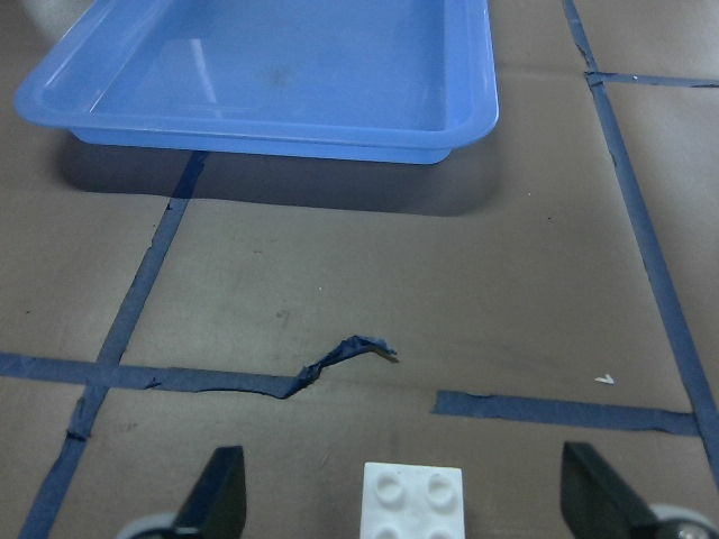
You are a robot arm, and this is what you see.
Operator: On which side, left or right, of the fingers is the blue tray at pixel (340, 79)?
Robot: left
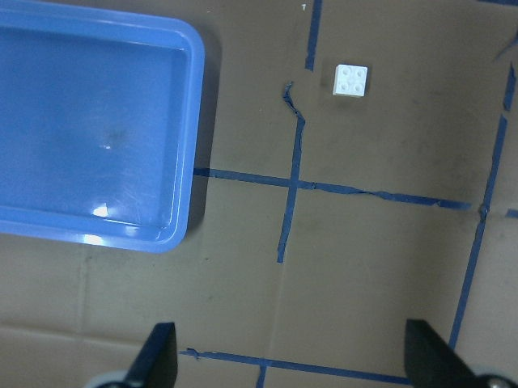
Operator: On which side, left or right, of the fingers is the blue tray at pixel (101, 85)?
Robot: left
